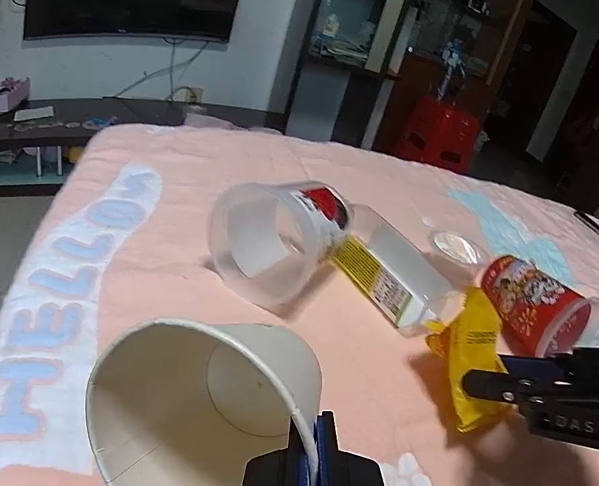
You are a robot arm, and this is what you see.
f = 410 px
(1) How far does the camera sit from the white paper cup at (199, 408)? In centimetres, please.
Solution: 15.0
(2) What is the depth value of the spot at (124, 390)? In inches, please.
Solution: 4.8
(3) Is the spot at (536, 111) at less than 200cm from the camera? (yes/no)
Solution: No.
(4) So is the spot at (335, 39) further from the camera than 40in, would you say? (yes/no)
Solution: Yes.
